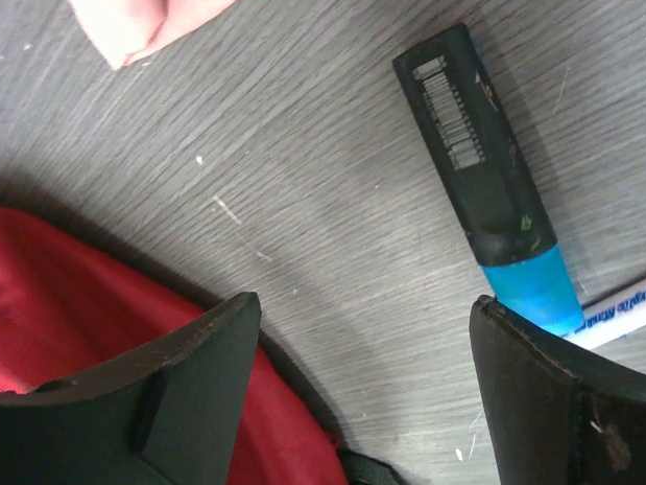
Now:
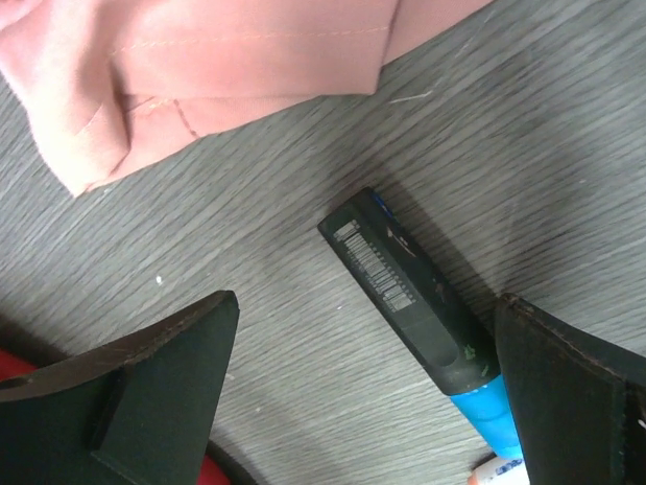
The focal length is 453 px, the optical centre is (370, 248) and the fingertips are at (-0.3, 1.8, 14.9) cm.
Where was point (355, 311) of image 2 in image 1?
[394, 189]
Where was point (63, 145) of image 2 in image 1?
[100, 8]
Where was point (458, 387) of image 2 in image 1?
[503, 258]
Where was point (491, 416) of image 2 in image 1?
[527, 293]
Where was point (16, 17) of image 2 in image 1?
out of view
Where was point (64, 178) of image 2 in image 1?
[104, 51]
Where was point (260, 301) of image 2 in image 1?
[297, 180]
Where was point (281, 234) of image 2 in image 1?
[319, 108]
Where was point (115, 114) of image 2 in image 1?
out of view
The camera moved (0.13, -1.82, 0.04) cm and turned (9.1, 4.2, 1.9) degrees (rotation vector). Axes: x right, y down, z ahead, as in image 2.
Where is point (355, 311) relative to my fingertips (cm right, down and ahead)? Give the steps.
Same point in image 1: (394, 189)
Lens distortion: small
With the camera's turn undone = (394, 189) rotated by (-9.1, -4.2, -1.9) degrees = (360, 261)
Parallax in y = 261 − 311 = -50 px
Pixels from centre = 261 − 248 = 13 px
Depth = (focal length × move down − pixels from centre × move ahead) / parallax = (453 × (-1.82) − 13 × 0.04) / (-50) = (-824.46 − 0.52) / (-50) = -824.98 / (-50) = 16.5 cm
Right of the camera = (x − centre x) × depth / focal length = (355 − 370) × 16.5 / 453 = -0.5 cm
Down from the camera = (y − centre y) × depth / focal length = (311 − 248) × 16.5 / 453 = 2.3 cm
Offset = (right, down, depth) − fingertips = (-0.5, 2.3, 16.5) − (-0.3, 1.8, 14.9) = (-0.2, 0.5, 1.6) cm
Between the fingers? maybe
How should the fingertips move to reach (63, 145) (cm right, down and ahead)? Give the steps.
Same point in image 1: (100, 8)
Lens distortion: small
With the camera's turn undone = (100, 8) rotated by (-9.1, -4.2, -1.9) degrees = (67, 94)
Parallax in y = 94 − 145 = -51 px
Pixels from centre = 94 − 248 = -154 px
Depth = (focal length × move down − pixels from centre × move ahead) / parallax = (453 × (-1.82) − (-154) × 0.04) / (-51) = (-824.46 − (-6.16)) / (-51) = -818.3 / (-51) = 16.0 cm
Right of the camera ≈ -11.0 cm
Down from the camera ≈ -3.7 cm
Offset = (right, down, depth) − fingertips = (-11.0, -3.7, 16.0) − (-0.3, 1.8, 14.9) = (-10.7, -5.5, 1.1) cm
Between the fingers? no
